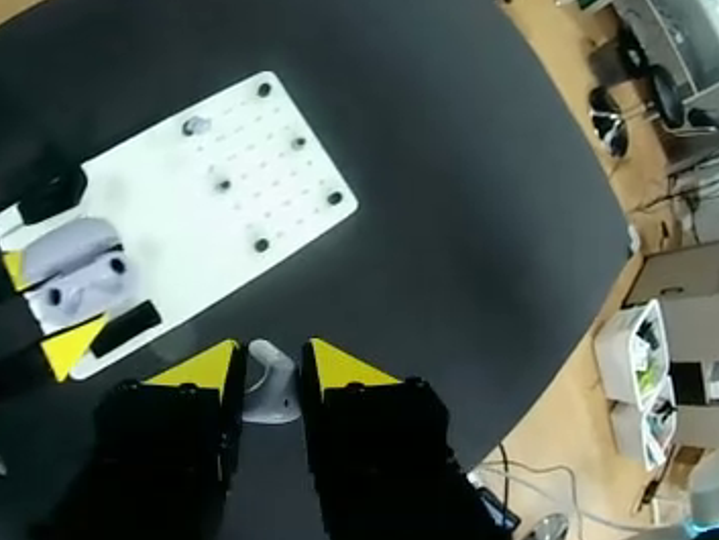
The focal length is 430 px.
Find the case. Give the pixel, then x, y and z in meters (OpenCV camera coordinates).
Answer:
(72, 267), at (-0.122, 0.004, 0.156)

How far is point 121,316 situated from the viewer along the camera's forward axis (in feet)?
0.970

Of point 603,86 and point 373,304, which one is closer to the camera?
point 373,304

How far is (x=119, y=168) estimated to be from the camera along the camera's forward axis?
312mm

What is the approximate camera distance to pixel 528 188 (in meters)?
0.497

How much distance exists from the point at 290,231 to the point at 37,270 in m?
0.239

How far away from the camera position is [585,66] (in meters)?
1.796

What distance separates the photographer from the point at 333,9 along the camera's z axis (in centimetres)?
40.7

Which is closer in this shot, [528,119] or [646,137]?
[528,119]

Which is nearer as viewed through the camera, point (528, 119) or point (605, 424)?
point (528, 119)

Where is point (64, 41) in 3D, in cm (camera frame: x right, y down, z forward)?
(-27.7, -20.8, 29.4)

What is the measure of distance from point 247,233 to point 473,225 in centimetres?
24.2

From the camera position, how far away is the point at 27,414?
10.76 inches

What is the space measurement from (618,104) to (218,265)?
2326 mm

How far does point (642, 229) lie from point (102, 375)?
7.715 ft

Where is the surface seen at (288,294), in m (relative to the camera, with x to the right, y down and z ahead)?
(-0.061, 0.022, 0.373)

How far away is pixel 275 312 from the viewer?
1.208 feet

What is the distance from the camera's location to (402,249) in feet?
1.379
